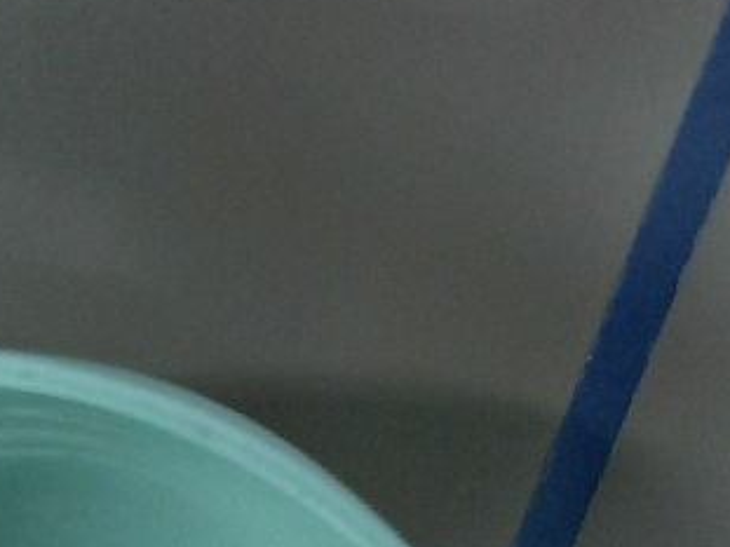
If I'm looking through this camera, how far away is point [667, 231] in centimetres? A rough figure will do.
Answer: 18 centimeters
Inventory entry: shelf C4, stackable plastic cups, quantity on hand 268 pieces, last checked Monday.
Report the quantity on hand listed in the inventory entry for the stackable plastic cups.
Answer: The quantity on hand is 268 pieces.
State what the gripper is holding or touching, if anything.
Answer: No gripper is visible in the photo, and nothing can be seen being held.
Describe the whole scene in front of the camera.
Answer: A plain, dark grey surface fills most of the view. The curved rim of a mint-green, bowl-like object shows at the lower left, and a straight dark blue strip runs diagonally along the right side.
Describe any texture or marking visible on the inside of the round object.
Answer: Faint curved ridges or rings follow the rim on its inner wall.
